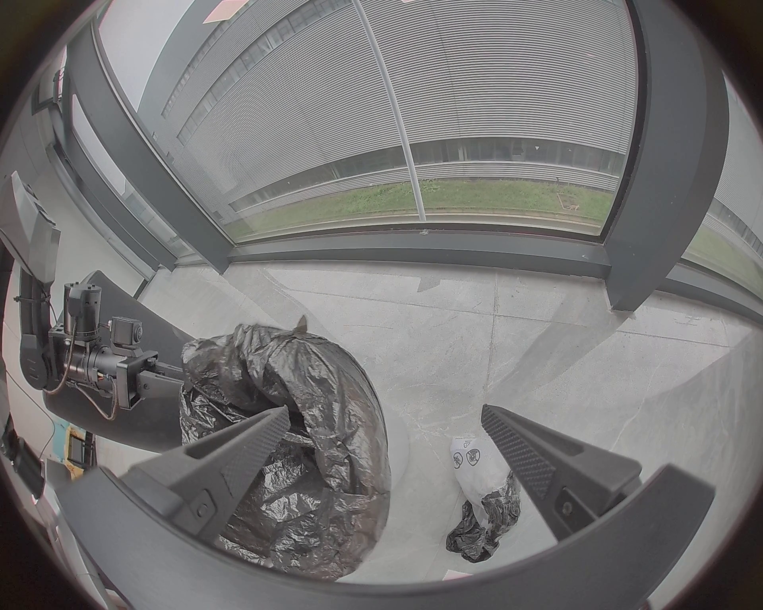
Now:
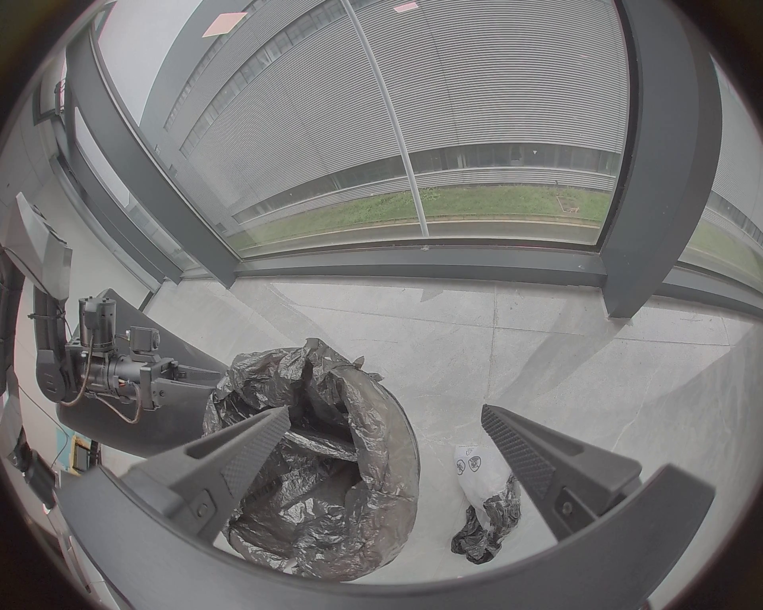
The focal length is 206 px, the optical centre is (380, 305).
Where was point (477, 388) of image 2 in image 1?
[475, 377]
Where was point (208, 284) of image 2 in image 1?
[202, 271]
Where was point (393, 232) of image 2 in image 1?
[391, 215]
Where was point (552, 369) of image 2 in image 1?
[554, 360]
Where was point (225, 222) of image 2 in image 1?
[221, 210]
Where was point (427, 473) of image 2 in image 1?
[422, 466]
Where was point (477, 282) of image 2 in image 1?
[477, 268]
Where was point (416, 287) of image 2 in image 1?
[413, 272]
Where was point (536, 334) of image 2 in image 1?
[538, 323]
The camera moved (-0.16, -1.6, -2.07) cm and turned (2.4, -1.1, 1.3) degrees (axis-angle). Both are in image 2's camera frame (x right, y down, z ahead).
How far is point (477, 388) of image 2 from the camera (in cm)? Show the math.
Same point in image 1: (475, 377)
Lens distortion: too large to triangulate
Estimated depth ~ 33.7 cm
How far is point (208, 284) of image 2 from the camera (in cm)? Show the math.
Same point in image 1: (202, 271)
Lens distortion: too large to triangulate
Estimated depth ~ 110.5 cm
